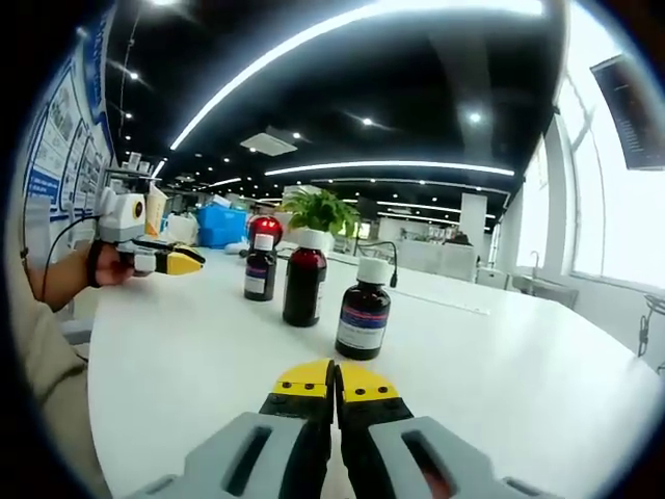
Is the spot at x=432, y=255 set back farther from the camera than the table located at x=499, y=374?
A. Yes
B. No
A
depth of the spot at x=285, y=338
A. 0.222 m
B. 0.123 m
A
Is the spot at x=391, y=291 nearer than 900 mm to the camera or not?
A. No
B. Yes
B
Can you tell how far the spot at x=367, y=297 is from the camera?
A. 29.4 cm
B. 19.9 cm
B
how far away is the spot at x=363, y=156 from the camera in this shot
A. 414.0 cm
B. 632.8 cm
A
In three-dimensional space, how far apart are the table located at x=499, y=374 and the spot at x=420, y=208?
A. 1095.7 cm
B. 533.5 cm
B
